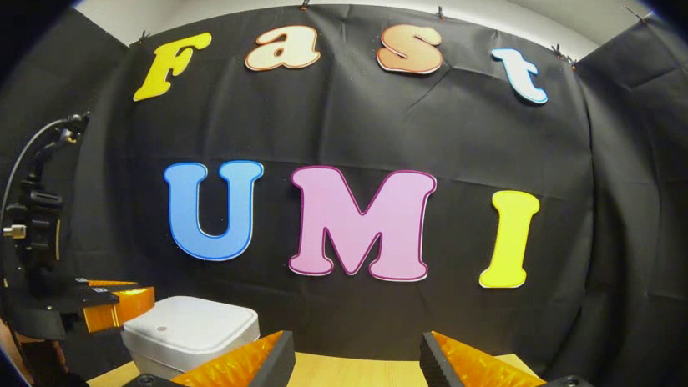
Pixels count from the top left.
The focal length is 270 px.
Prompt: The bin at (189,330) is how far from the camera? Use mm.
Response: 302

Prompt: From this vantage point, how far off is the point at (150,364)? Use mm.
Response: 244

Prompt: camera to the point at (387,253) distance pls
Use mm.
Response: 627

